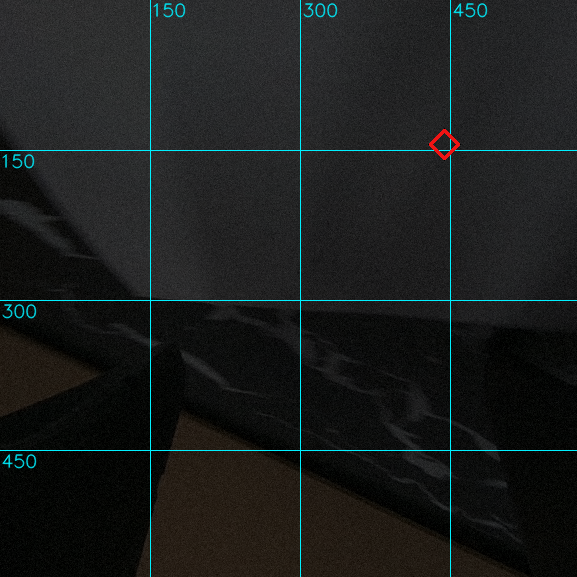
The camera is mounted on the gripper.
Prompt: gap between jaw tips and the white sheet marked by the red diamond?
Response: 67 mm

